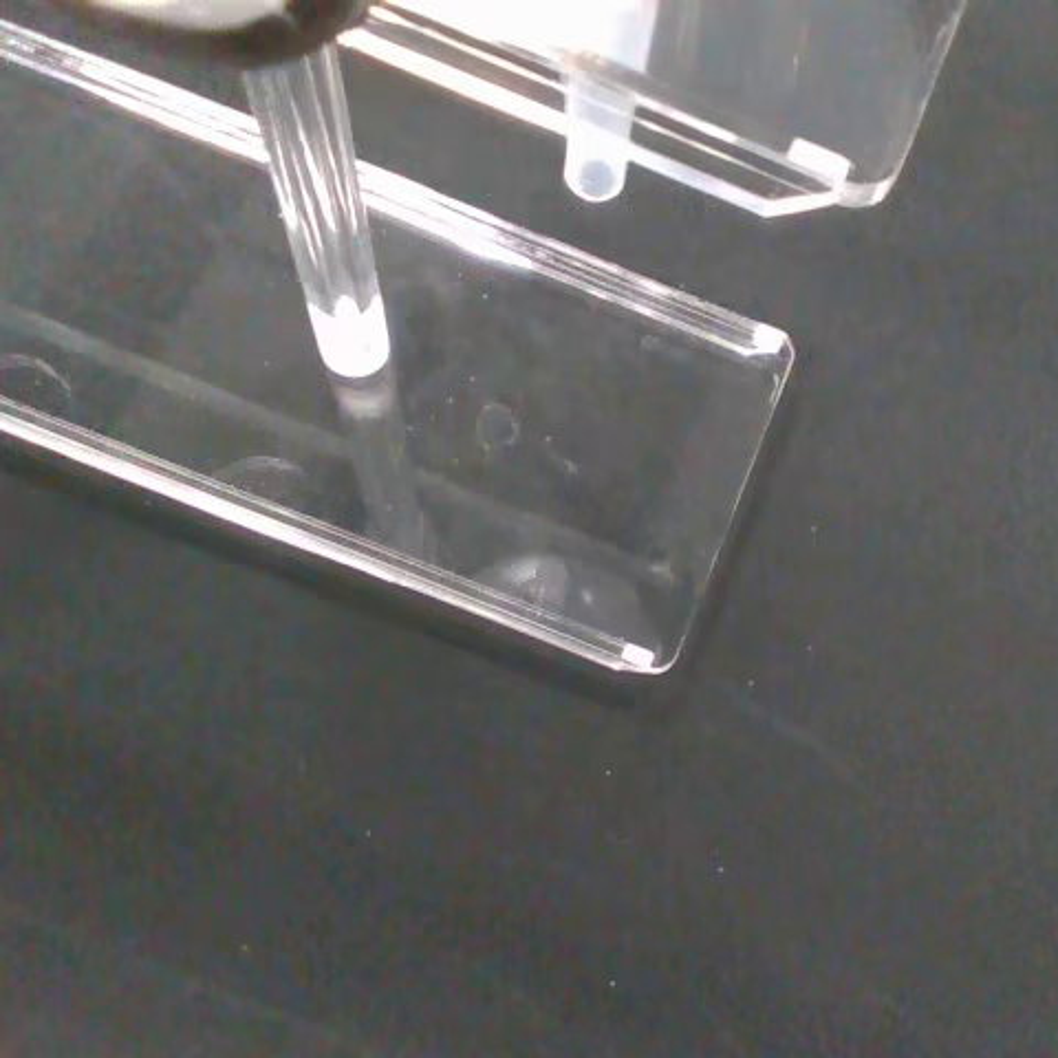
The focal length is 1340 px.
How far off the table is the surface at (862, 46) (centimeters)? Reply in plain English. Measured up from the table, the surface at (862, 46) is at 18.5 cm.
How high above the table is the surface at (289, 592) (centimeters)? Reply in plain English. Relative to the table, the height of the surface at (289, 592) is 0.0 cm.
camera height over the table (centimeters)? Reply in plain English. The lens's height over the table is 30.9 cm.
